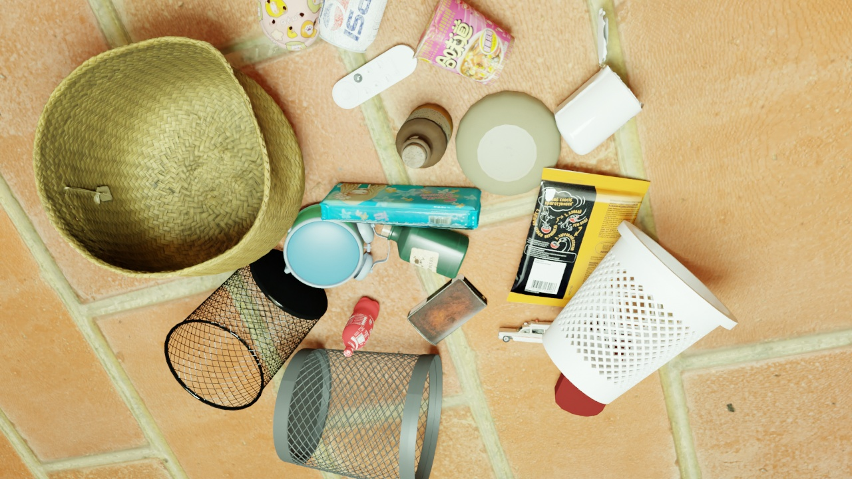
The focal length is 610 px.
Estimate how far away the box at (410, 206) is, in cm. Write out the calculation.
Endpoints: (320, 202), (481, 208)
Real size: about 23.6 cm
Size in pixels = sqrt((481 - 320)^2 + (208 - 202)^2) = 161 px
Distance = focal length * real size / size in pixels = 610 * 23.6 / 161 = 89.4 cm
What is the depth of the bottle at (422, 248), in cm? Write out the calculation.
Endpoints: (375, 225), (463, 258)
Real size: about 14.4 cm
Size in pixels = sqrt((463 - 375)^2 + (258 - 225)^2) = 94 px
Distance = focal length * real size / size in pixels = 610 * 14.4 / 94 = 93.4 cm
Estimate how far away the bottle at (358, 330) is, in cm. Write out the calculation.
Endpoints: (371, 298), (346, 357)
Real size: about 10.1 cm
Size in pixels = sqrt((371 - 346)^2 + (357 - 298)^2) = 64 px
Distance = focal length * real size / size in pixels = 610 * 10.1 / 64 = 96.3 cm
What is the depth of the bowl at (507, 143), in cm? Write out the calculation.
Endpoints: (455, 142), (560, 142)
Real size: about 14.9 cm
Size in pixels = 560 - 455 = 105 px
Distance = focal length * real size / size in pixels = 610 * 14.9 / 105 = 86.6 cm
